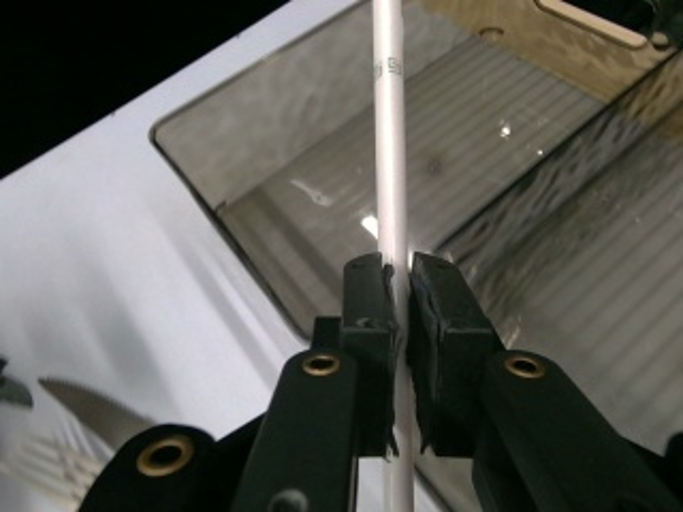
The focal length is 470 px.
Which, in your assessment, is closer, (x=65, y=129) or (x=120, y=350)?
(x=120, y=350)

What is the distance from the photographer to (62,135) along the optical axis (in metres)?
0.392

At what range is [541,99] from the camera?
30.3 centimetres

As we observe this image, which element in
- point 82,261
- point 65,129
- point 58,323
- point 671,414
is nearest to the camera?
point 671,414

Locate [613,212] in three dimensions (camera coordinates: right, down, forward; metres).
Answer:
(0.150, -0.024, 0.252)

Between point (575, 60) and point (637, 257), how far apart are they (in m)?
0.147

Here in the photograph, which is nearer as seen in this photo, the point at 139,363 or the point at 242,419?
the point at 242,419

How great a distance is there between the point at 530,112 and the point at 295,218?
16.8 centimetres

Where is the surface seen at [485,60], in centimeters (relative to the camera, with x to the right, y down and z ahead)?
(10.3, -14.0, 33.0)

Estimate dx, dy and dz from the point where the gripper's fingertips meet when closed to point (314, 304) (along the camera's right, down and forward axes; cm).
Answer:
(-2.5, 2.0, 14.7)

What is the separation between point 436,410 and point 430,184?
0.226m

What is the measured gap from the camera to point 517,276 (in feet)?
0.755

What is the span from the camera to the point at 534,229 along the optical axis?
8.51 inches

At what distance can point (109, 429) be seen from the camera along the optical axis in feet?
0.802

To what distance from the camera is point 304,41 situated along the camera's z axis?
0.866 ft

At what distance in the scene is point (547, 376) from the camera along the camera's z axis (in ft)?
0.215

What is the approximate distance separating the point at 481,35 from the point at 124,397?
1.124ft

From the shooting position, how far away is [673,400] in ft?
0.662

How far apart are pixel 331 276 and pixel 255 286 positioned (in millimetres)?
46

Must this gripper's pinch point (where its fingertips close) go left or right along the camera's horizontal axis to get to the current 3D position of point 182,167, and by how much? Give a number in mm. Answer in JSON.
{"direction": "left", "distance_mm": 102}

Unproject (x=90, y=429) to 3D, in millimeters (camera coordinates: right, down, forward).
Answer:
(-133, 92, 247)

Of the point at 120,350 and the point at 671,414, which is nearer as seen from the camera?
the point at 671,414

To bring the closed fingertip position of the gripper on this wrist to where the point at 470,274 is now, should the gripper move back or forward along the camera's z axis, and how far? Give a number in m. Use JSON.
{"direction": "forward", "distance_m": 0.089}

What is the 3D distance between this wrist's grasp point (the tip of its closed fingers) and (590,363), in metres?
0.156

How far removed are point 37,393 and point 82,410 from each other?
0.111 ft

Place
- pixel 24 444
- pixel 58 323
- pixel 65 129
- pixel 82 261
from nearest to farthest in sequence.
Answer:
1. pixel 24 444
2. pixel 58 323
3. pixel 82 261
4. pixel 65 129

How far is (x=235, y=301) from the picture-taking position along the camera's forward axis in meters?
0.270
